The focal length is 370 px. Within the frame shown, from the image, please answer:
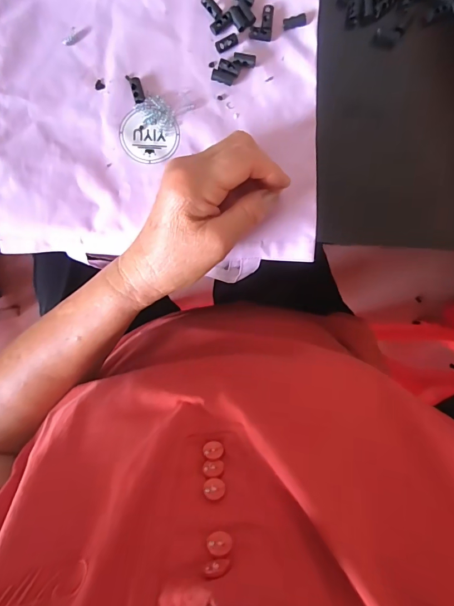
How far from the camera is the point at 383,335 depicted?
1142 mm

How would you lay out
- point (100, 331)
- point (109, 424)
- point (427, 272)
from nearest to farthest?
1. point (109, 424)
2. point (100, 331)
3. point (427, 272)

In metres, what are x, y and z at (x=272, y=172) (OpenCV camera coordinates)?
(0.032, -0.093, 0.255)

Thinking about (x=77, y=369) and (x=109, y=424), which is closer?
(x=109, y=424)

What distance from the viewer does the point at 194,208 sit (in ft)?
0.751

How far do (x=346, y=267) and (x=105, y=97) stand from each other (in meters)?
0.969

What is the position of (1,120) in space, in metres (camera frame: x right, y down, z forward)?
(-0.180, -0.147, 0.284)

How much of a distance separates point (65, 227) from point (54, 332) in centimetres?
8.5

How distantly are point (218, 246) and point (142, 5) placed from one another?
22.0cm

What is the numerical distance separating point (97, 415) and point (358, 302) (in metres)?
1.025

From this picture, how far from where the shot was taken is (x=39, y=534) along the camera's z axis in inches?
7.69

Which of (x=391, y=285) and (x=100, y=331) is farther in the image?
(x=391, y=285)

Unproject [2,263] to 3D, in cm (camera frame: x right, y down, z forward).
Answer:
(-62.3, -11.3, 101.8)

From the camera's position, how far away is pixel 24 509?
8.16 inches

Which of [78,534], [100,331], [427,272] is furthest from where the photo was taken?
[427,272]

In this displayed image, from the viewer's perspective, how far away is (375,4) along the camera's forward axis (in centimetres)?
28.9

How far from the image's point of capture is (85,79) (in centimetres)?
28.7

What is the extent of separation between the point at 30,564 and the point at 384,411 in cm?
20.2

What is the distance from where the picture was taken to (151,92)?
0.288 meters

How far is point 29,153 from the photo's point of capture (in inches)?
11.27

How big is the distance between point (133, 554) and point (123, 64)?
33.1cm

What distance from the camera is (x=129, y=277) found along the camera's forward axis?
0.261 meters

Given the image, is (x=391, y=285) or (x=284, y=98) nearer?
(x=284, y=98)
